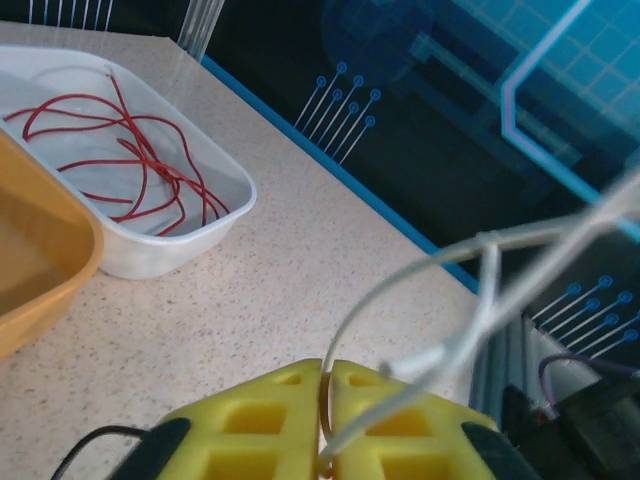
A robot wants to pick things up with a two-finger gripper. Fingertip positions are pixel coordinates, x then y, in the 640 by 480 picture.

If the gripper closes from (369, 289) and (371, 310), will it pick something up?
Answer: No

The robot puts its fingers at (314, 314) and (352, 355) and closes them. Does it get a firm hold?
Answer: No

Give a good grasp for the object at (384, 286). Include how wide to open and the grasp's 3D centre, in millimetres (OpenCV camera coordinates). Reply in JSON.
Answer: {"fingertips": [[361, 288], [380, 308]], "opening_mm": 32, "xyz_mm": [60, 69, 457]}

